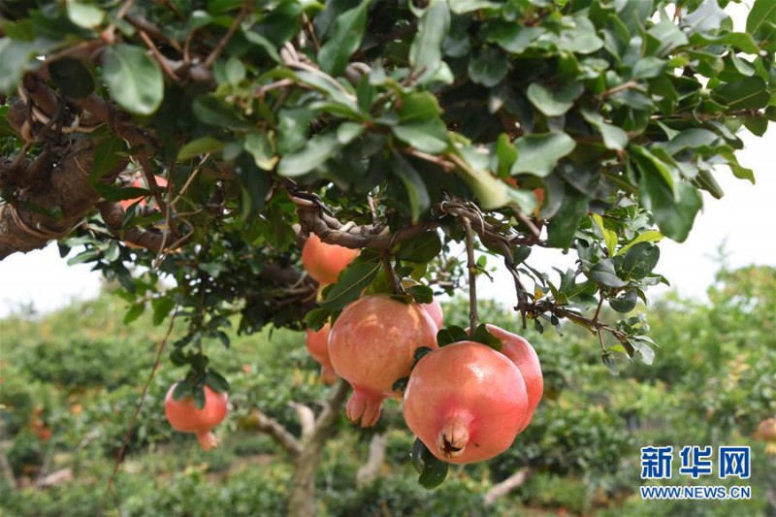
farther from camera (the green leaf @ (411, 185) vs the fruit stem @ (471, 277)):
fruit stem
the fruit stem @ (471, 277) width across (centimetres):
0.7
the ripe red pomegranate @ (376, 349) width (real) (centimetres):
7.4
the dark green leaf @ (133, 79)_width (centimetres):
3.4
